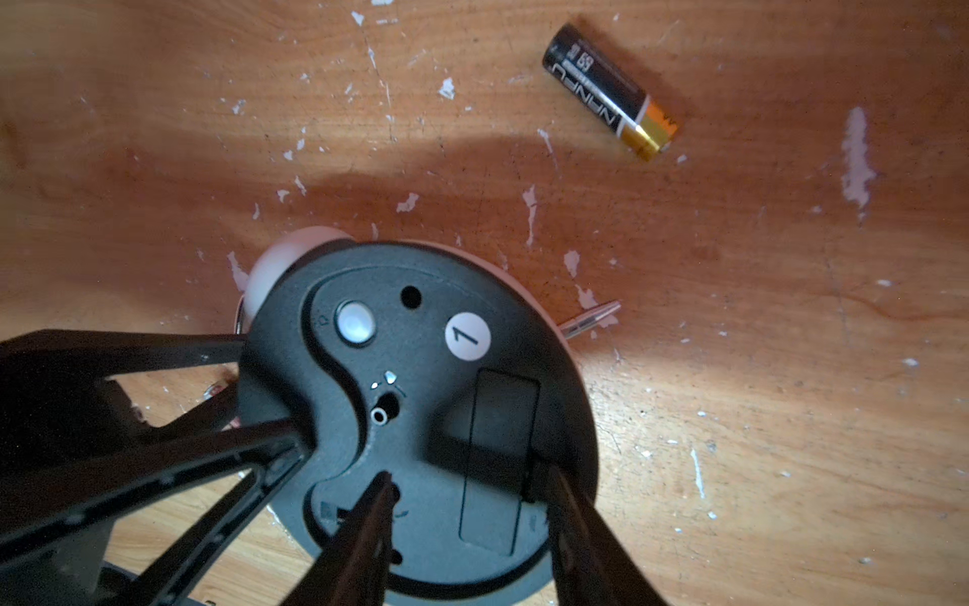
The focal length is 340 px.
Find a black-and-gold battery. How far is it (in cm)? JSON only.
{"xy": [613, 97], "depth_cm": 10.8}
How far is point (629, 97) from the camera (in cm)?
10.7
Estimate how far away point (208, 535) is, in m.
0.095
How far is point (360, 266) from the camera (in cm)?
9.6
